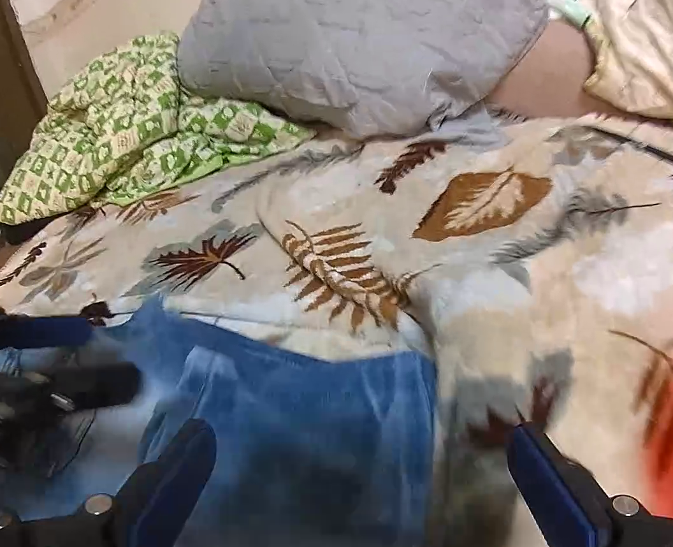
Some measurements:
Looking through the camera, the point at <207, 491> is about 156 millimetres away.
In camera coordinates, the point at <663, 449> has a depth of 144 millimetres.
The z-distance from the camera to the point at <487, 79> is 466 millimetres.
Looking at the point at <622, 374> and the point at <445, 64>, the one further back is the point at <445, 64>.
Comparing the point at <626, 317> with the point at <664, 109>, the nearer to the camera is the point at <626, 317>.
